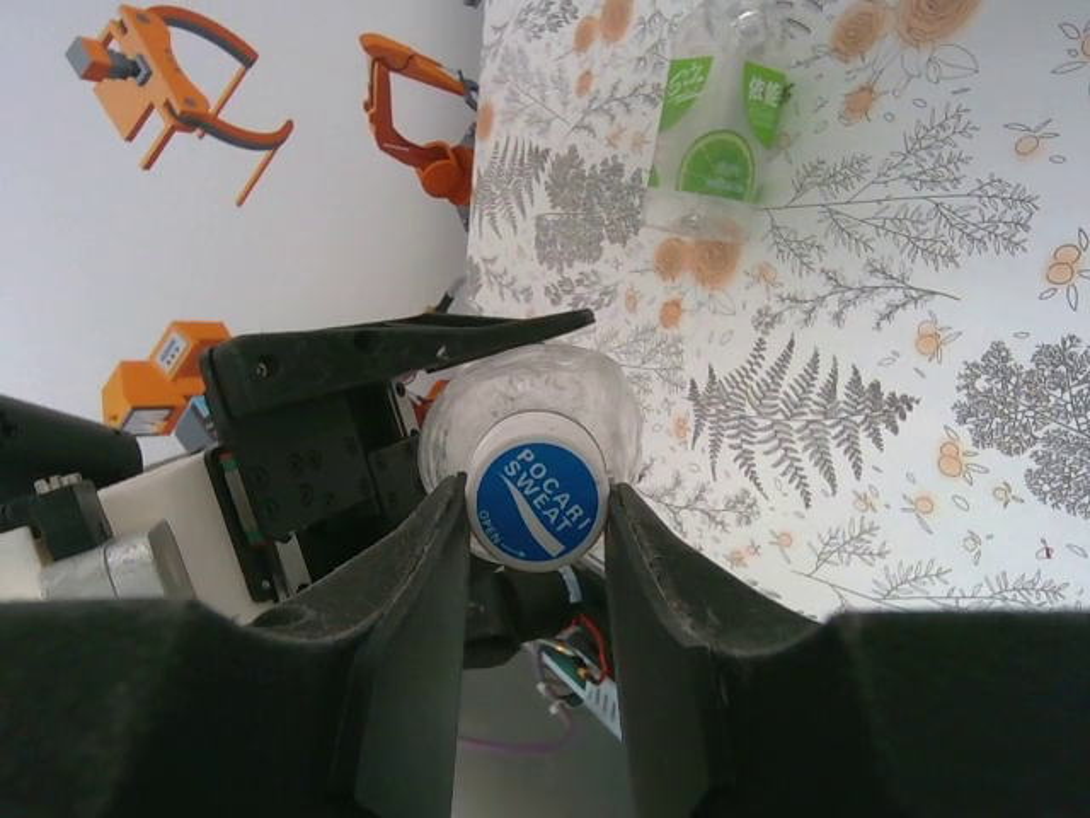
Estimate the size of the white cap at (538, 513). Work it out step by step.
Physical size ≈ 3.2 cm
Edge pixels: (538, 411), (538, 571)
Apparent size = 571 - 411 = 160 px
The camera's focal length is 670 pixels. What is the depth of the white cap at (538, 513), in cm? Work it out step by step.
Depth = focal length × physical size / apparent size = 670 × 3.2 / 160 = 13.4 cm
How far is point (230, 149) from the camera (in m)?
0.654
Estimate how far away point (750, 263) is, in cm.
41.7
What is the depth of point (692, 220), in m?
0.388
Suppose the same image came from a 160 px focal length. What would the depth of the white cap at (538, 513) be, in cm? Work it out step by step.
Depth = focal length × physical size / apparent size = 160 × 3.2 / 160 = 3.2 cm
